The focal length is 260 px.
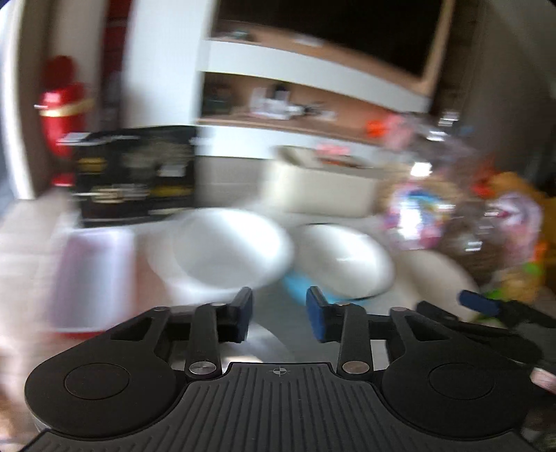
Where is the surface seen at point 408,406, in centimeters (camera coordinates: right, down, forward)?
(2.9, 3.9, 4.2)

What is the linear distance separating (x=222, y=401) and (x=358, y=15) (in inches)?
80.78

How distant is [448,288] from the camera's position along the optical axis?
0.371 meters

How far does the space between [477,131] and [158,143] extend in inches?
124.42

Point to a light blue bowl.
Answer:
(295, 287)

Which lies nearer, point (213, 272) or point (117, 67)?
point (213, 272)

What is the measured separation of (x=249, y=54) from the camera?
4.143 feet

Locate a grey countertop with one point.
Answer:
(278,344)

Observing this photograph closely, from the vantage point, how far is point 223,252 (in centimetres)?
38.3

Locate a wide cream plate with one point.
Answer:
(438, 275)

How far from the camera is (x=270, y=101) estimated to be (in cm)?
177.1

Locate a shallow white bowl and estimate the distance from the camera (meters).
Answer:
(231, 249), 0.381 meters

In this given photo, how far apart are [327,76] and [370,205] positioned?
4.399ft

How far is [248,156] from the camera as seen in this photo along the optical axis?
66.95 inches

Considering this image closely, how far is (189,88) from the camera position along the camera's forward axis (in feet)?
4.269

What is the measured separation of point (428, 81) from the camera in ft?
5.312

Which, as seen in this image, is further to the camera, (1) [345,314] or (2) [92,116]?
(2) [92,116]

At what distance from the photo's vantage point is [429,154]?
49.2 centimetres

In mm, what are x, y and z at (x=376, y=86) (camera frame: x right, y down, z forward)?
(711, -1035, 1579)

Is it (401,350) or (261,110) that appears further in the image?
(261,110)

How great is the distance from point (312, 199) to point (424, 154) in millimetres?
282

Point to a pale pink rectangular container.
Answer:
[92,275]
